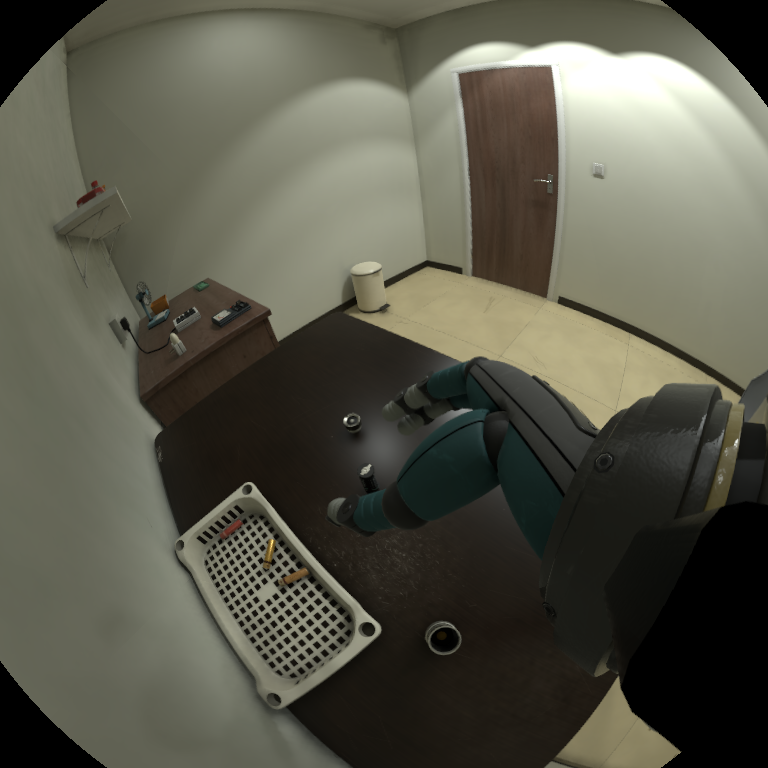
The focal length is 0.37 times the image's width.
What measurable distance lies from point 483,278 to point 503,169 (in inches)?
42.61

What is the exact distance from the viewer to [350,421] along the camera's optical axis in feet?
1.51

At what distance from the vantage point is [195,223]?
1.23 meters

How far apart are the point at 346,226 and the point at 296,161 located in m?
0.68

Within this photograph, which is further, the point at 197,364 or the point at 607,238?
the point at 607,238

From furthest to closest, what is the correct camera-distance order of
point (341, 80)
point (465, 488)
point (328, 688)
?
1. point (341, 80)
2. point (328, 688)
3. point (465, 488)

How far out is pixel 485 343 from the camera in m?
1.80

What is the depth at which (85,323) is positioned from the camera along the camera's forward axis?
39.3 centimetres

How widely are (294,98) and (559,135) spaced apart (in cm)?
184.3

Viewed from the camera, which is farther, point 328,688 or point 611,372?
point 611,372

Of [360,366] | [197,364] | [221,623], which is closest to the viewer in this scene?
[221,623]

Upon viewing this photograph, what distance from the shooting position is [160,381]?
0.60 metres

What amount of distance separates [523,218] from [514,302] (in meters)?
0.73

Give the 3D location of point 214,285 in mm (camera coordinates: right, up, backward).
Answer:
(-801, 465, -1129)

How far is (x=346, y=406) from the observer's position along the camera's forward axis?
1.693 feet

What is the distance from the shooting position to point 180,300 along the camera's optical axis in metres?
1.11

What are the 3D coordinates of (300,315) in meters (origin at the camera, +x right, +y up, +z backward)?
(-0.643, 0.528, -2.092)

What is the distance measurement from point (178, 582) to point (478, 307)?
2338mm

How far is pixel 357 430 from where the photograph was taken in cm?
46.1

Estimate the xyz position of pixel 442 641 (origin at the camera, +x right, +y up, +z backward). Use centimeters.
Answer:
(6.0, -26.3, -20.4)

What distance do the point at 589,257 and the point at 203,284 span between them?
255.8 centimetres

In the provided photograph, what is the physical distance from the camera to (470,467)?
0.238ft
